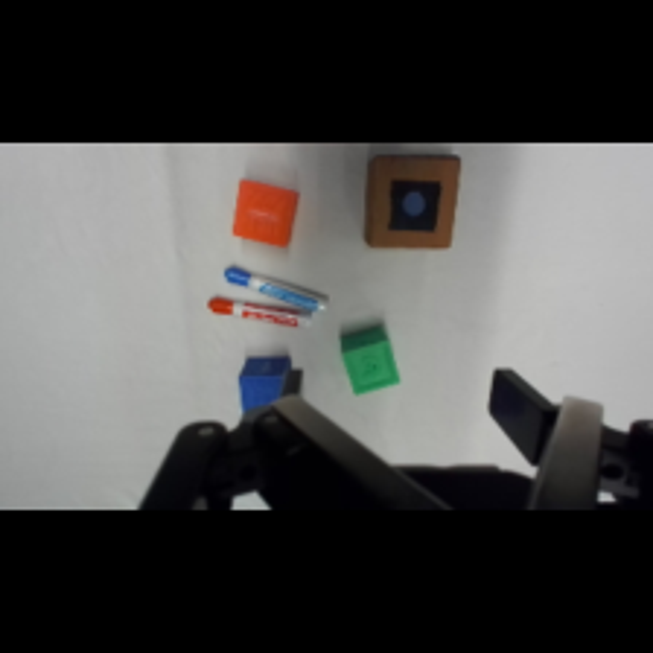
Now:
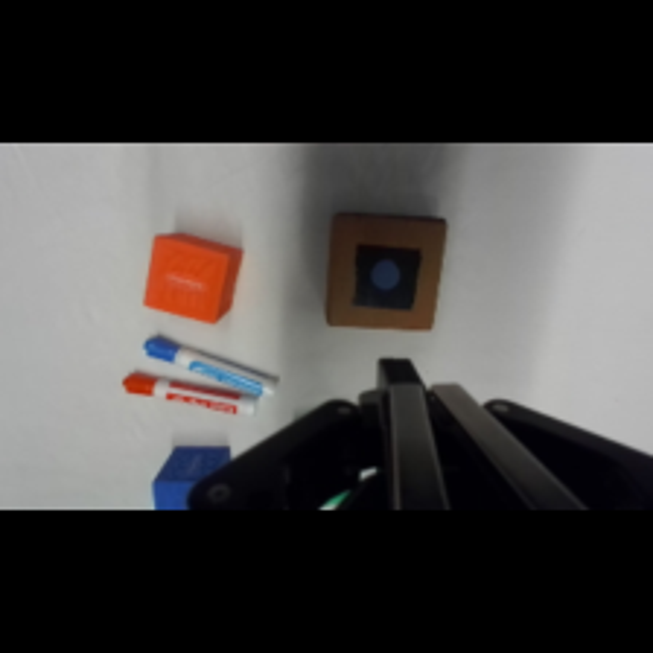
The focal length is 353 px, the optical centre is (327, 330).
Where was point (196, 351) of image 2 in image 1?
[265, 277]
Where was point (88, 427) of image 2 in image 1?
[181, 343]
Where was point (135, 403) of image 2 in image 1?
[217, 322]
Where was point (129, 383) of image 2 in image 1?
[214, 304]
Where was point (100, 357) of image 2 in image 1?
[189, 285]
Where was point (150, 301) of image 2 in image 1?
[237, 230]
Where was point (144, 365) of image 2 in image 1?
[223, 291]
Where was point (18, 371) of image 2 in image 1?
[127, 300]
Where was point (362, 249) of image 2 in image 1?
[395, 183]
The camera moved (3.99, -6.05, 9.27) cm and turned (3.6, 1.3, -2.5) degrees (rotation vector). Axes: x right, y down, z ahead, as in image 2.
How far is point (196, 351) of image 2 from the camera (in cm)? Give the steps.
Match in image 1: (265, 277)
Lens distortion: small
With the camera's turn undone = (265, 277) rotated by (-3.6, -1.3, 2.5) degrees = (259, 297)
Shift in x = 259 - 196 = 63 px
Pixels from centre = 259 - 327 = -68 px
Depth = (focal length * move right - pixels from centre * move ahead) / shift = (353 * 3.99 - (-68) * 9.27) / 63 = (1408.47 - (-630.36)) / 63 = 2038.83 / 63 = 32.4 cm
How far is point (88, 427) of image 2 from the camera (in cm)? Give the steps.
Match in image 1: (181, 343)
Lens distortion: small
With the camera's turn undone = (181, 343) rotated by (-3.6, -1.3, 2.5) degrees = (170, 359)
Shift in x = 170 - 88 = 82 px
Pixels from centre = 170 - 327 = -157 px
Depth = (focal length * move right - pixels from centre * move ahead) / shift = (353 * 3.99 - (-157) * 9.27) / 82 = (1408.47 - (-1455.39)) / 82 = 2863.86 / 82 = 34.9 cm
